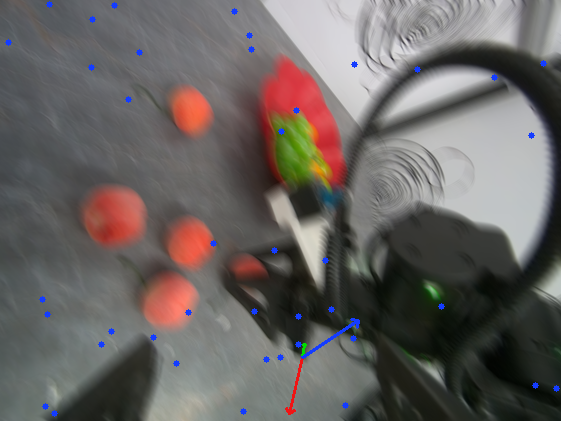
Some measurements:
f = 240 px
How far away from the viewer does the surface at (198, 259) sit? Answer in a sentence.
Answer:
From the viewpoint of this photo, the surface at (198, 259) is 21.3 centimeters away.
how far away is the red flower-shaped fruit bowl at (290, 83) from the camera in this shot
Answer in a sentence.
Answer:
The depth of the red flower-shaped fruit bowl at (290, 83) is 41.1 centimeters.
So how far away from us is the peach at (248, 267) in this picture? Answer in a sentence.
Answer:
The distance between the lens and the peach at (248, 267) is 26.6 centimeters.
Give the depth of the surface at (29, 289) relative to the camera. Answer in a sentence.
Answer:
Seen from the camera, the surface at (29, 289) lies at a depth of 14.5 centimeters.
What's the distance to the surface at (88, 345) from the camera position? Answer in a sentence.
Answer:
The distance between the lens and the surface at (88, 345) is 16.5 centimeters.
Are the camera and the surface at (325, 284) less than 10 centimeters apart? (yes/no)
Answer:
No
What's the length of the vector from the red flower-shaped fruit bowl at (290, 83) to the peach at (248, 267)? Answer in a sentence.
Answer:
The distance from the red flower-shaped fruit bowl at (290, 83) to the peach at (248, 267) is 30.7 centimeters.
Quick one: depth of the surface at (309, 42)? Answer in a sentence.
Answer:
The distance from the camera to the surface at (309, 42) comes out to 57.7 centimeters.
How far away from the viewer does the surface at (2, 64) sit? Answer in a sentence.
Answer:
The photo places the surface at (2, 64) at a depth of 15.3 centimeters.
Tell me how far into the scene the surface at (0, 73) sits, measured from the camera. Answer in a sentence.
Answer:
The distance from the camera to the surface at (0, 73) is 15.1 centimeters.
